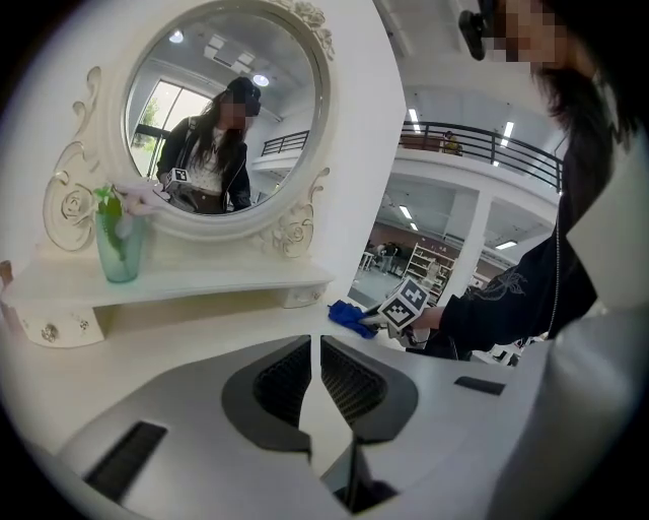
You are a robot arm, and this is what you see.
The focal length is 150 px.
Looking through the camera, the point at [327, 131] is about 37 cm away.
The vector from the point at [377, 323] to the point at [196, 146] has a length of 56 cm.
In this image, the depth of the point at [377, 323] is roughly 35 cm.
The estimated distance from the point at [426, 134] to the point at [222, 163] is 367 cm.
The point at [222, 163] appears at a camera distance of 27 cm.
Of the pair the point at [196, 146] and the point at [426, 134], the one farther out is the point at [426, 134].
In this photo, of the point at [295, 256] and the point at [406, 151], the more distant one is the point at [406, 151].
